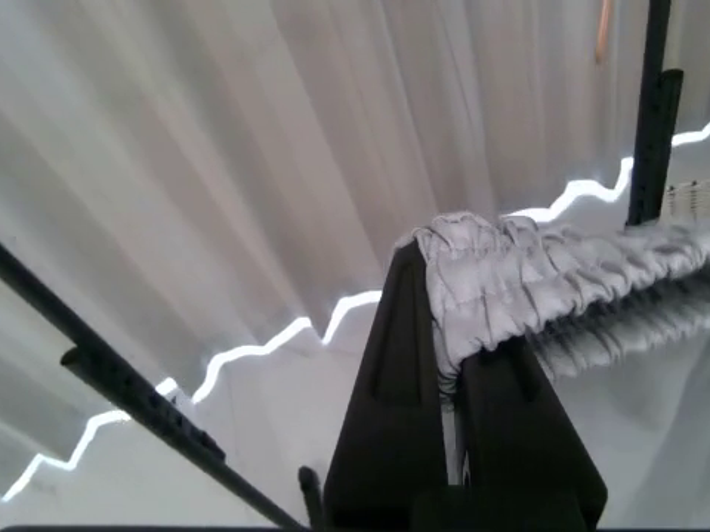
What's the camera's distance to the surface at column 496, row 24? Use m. 1.135 m
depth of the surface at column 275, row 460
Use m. 1.197 m
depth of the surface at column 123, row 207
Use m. 1.117 m
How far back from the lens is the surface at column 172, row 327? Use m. 1.342 m
